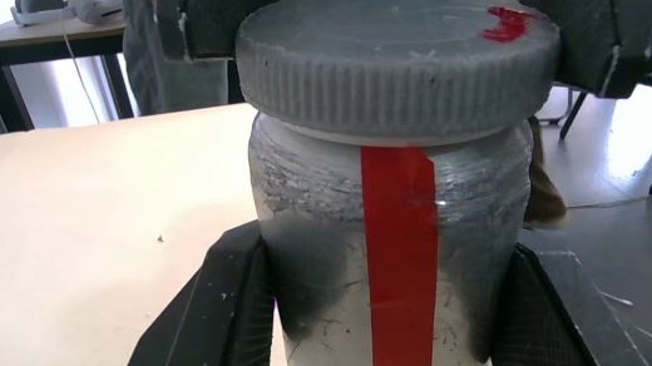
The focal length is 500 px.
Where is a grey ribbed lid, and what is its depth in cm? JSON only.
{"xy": [374, 60], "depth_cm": 5.7}
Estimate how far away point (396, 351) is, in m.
0.077
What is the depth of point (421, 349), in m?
0.077
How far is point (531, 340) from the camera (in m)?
0.073
